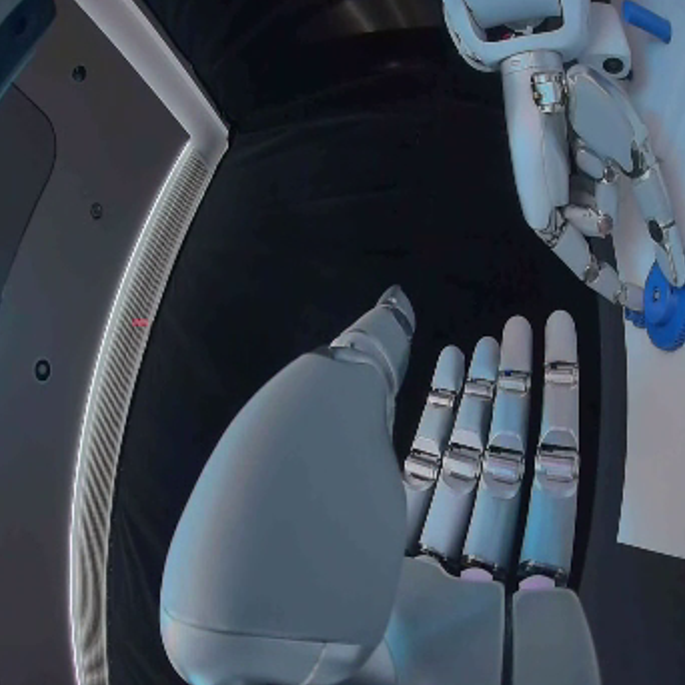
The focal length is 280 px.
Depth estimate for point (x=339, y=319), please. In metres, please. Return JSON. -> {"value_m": 0.820}
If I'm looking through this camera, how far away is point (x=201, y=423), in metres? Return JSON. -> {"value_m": 0.880}
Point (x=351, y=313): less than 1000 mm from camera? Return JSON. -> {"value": true}
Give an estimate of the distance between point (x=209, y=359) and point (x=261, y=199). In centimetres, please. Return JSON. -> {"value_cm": 62.6}
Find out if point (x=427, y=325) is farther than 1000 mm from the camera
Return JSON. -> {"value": false}
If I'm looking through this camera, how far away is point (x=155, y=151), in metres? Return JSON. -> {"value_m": 1.243}
